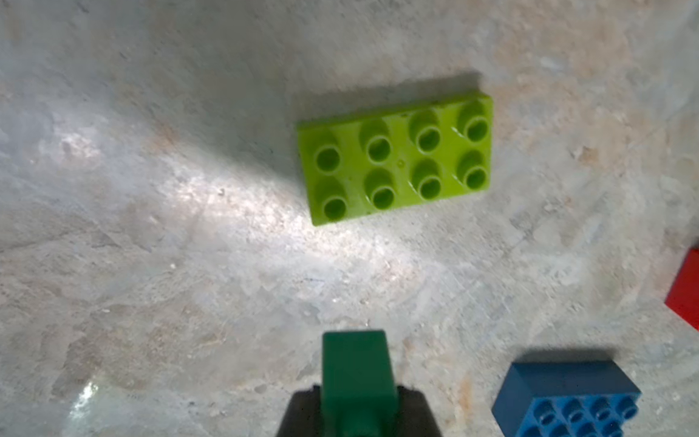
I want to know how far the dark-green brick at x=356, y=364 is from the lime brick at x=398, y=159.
6.3 centimetres.
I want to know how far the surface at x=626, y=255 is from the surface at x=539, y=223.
5.4 centimetres.
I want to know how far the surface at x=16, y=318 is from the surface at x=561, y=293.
21.4 centimetres.
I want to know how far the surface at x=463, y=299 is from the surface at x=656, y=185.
9.4 centimetres.
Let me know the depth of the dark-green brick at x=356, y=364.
9.0 centimetres.
